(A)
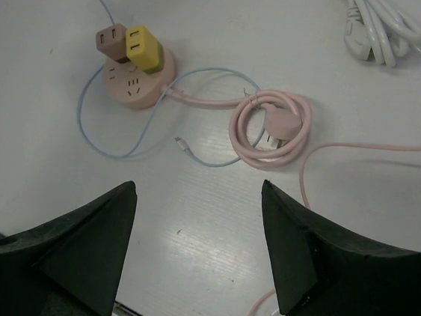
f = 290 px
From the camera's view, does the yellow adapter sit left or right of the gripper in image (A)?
left
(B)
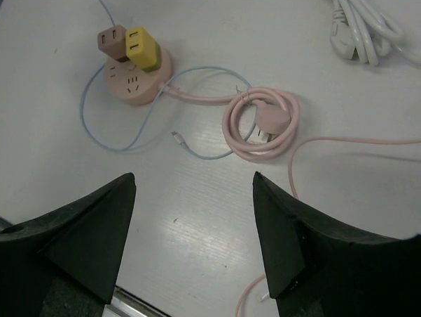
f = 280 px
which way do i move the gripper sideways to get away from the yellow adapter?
right
